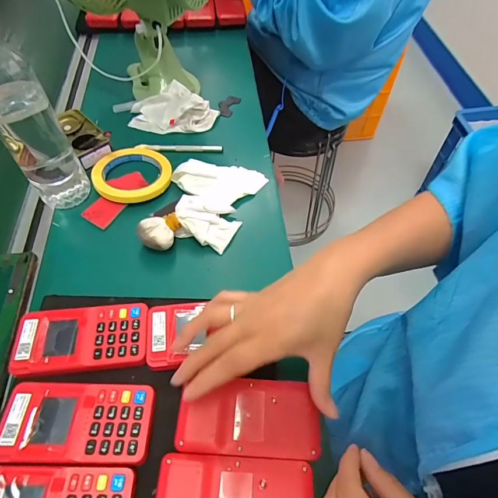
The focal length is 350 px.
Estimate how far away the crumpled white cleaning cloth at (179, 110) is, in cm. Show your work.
Edge pixels: (134, 103), (216, 119)
Actual size: about 13.1 cm
Size in pixels = sqrt((216 - 134)^2 + (119 - 103)^2) = 84 px
Distance = focal length * actual size / size in pixels = 350 * 13.1 / 84 = 54.6 cm
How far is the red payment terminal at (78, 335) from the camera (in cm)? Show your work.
Edge pixels: (13, 345), (147, 334)
Actual size: about 13.0 cm
Size in pixels = sqrt((147 - 13)^2 + (345 - 334)^2) = 134 px
Distance = focal length * actual size / size in pixels = 350 * 13.0 / 134 = 34.0 cm
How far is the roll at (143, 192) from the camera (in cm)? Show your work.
Edge pixels: (90, 174), (172, 174)
Actual size: about 11.0 cm
Size in pixels = 172 - 90 = 82 px
Distance = focal length * actual size / size in pixels = 350 * 11.0 / 82 = 47.0 cm
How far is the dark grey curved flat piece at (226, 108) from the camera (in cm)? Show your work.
Edge pixels: (218, 102), (240, 102)
Actual size: about 3.5 cm
Size in pixels = 240 - 218 = 22 px
Distance = focal length * actual size / size in pixels = 350 * 3.5 / 22 = 55.7 cm
